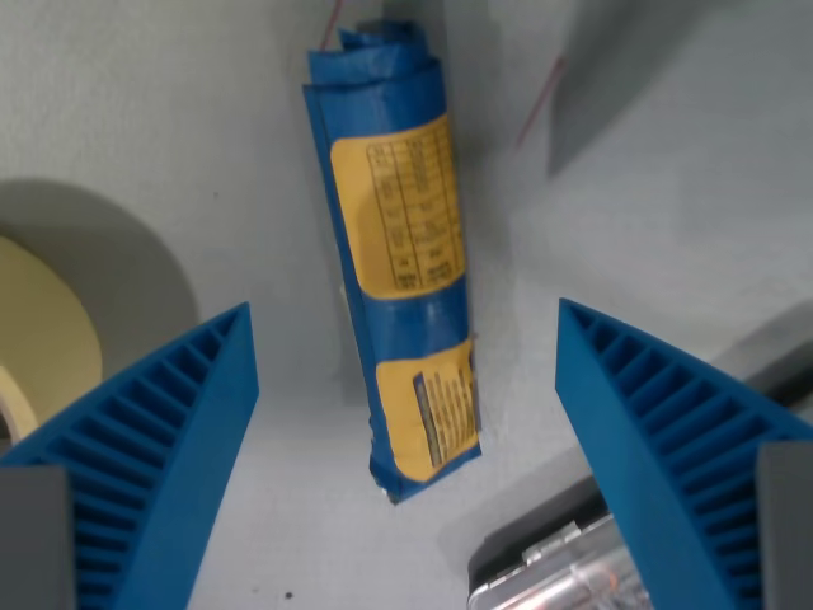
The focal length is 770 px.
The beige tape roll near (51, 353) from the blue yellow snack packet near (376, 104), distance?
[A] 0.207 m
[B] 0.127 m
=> [B]
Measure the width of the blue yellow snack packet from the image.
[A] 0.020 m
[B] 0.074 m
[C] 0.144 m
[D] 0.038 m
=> [D]
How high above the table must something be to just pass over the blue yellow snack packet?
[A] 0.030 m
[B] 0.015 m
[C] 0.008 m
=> [A]
